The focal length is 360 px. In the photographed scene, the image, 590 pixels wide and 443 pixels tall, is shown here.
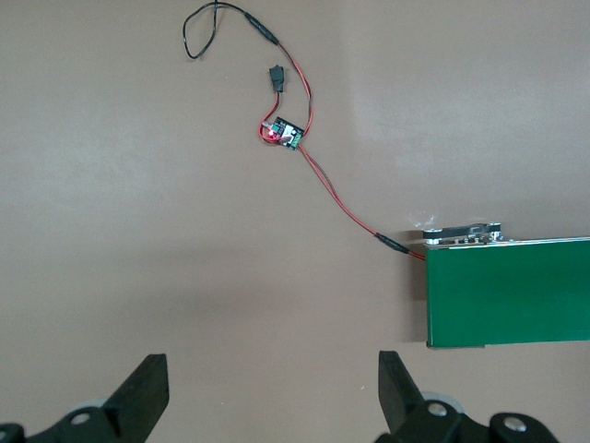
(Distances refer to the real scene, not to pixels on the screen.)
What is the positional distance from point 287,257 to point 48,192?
42.0 cm

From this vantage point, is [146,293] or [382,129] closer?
[382,129]

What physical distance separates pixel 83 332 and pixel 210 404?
0.260m

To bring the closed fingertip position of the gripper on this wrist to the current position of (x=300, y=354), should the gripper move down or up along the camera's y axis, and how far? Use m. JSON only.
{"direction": "down", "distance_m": 0.160}

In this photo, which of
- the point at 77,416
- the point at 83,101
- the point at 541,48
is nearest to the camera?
the point at 77,416

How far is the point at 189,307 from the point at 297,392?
0.239 meters

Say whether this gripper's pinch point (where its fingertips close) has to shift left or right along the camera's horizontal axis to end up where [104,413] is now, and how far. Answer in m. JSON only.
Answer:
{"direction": "left", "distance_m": 0.050}

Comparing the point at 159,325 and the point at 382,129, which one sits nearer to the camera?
the point at 382,129

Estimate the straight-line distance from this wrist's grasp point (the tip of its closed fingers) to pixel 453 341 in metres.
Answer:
0.445

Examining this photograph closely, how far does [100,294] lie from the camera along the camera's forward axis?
619 millimetres

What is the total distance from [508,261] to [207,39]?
1.850 feet

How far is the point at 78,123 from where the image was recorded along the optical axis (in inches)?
23.03

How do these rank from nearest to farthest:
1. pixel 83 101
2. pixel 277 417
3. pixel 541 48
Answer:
pixel 541 48 < pixel 83 101 < pixel 277 417

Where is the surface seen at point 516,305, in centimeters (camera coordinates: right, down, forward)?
(31.6, 11.5, 51.1)

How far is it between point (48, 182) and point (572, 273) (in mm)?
831

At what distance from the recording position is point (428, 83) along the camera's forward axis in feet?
1.805

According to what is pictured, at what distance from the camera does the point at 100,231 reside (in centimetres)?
60.5

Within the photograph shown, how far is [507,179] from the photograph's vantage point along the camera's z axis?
561mm

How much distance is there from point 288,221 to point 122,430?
0.482m

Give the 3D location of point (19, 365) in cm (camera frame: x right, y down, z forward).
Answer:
(-50.4, 25.4, 64.2)

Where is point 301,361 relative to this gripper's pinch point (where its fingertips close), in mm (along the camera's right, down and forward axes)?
(17, 171, 450)

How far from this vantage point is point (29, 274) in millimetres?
621

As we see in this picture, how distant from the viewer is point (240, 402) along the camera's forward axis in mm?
629

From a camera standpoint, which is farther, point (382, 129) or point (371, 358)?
point (371, 358)

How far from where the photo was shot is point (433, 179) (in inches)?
22.33

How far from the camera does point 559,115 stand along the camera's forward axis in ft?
1.790

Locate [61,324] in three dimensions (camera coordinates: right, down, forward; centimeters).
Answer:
(-42.1, 17.6, 62.9)
